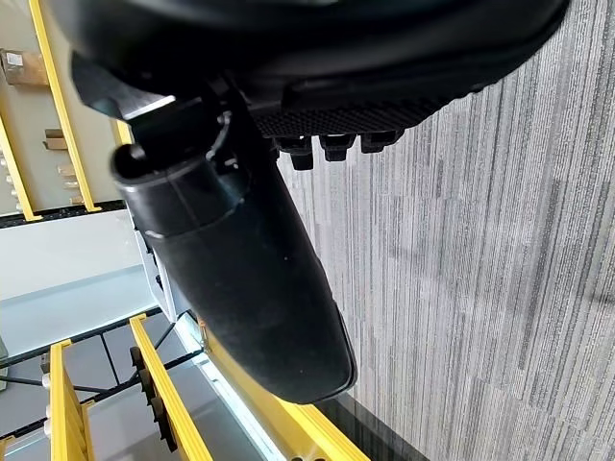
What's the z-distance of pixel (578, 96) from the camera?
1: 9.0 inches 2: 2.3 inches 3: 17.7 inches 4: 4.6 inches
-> 3
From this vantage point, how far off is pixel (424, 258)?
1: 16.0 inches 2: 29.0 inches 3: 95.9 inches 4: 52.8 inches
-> 2
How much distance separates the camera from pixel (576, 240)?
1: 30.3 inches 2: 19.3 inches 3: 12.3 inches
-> 2
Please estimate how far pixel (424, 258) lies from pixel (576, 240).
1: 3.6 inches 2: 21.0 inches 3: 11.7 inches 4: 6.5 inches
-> 3
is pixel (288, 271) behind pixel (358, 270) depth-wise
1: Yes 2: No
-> 2
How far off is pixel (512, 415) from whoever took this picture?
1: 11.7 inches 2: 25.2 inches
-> 2
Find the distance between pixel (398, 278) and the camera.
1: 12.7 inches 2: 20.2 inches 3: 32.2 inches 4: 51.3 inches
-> 3
